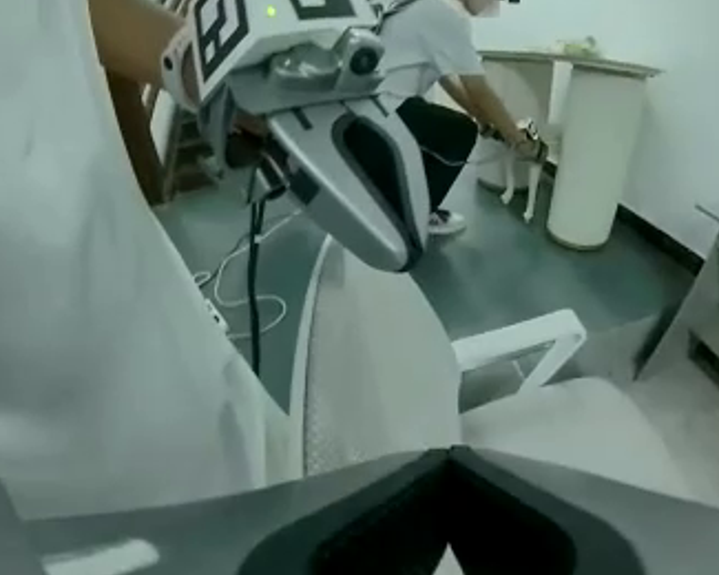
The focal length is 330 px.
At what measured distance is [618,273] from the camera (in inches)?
42.09

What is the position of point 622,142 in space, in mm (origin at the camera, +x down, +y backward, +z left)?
(-549, -921, -941)

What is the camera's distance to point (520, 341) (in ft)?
1.801

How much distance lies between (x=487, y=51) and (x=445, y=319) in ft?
4.239

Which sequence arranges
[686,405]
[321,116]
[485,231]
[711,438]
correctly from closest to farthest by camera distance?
[321,116]
[711,438]
[686,405]
[485,231]

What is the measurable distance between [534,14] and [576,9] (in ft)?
1.401

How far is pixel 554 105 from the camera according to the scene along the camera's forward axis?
4.916 ft

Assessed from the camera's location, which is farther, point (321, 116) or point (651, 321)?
point (651, 321)

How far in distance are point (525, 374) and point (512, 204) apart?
1034mm

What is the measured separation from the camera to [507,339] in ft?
1.833

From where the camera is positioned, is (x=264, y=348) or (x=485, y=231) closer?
(x=264, y=348)

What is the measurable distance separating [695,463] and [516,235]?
117.1cm

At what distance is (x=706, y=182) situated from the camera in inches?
31.96

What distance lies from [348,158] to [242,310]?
3.979 ft

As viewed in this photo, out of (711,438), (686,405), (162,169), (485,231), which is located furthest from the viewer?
(162,169)

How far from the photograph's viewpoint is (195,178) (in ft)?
8.089

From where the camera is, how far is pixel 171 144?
2.474 meters

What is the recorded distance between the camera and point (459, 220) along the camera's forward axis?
1509mm

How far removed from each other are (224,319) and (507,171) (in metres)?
1.512

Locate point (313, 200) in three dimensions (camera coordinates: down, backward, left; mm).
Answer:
(-43, -166, 24)

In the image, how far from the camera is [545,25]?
4.926 feet

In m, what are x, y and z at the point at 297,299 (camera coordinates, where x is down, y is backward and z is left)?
(0.045, -1.285, 0.233)

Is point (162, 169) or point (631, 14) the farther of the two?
point (162, 169)
